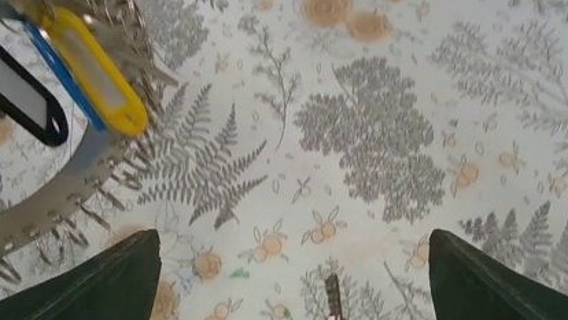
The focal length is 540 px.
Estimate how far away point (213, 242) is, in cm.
35.2
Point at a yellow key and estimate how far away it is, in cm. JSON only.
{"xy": [118, 105], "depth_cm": 17.6}
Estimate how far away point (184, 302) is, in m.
0.337
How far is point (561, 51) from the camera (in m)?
0.364
